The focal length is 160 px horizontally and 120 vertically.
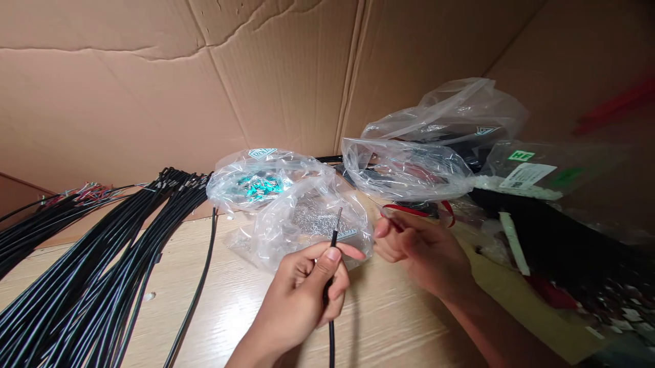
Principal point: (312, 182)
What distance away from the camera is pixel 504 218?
30.1 centimetres

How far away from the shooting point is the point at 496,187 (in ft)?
1.12

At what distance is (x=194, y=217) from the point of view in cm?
34.9

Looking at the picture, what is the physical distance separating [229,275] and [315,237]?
16.3cm

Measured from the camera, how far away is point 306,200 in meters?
0.34

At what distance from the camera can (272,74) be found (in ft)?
0.96

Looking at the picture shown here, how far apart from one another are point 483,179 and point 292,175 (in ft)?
1.49

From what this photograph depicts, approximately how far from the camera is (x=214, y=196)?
0.964 ft

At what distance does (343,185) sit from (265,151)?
246 mm

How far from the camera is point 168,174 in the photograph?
384 mm

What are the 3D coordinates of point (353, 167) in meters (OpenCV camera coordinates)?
(0.092, -0.044, 0.362)

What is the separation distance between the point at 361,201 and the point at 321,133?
0.26 meters

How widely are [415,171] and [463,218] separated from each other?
0.17 m

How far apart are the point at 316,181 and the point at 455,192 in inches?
9.84

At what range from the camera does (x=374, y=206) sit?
1.265 feet

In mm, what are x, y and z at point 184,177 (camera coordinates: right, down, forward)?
(-325, -17, 409)

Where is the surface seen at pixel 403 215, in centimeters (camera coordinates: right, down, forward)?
(9.7, 4.8, 17.3)

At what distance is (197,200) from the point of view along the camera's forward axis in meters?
0.37
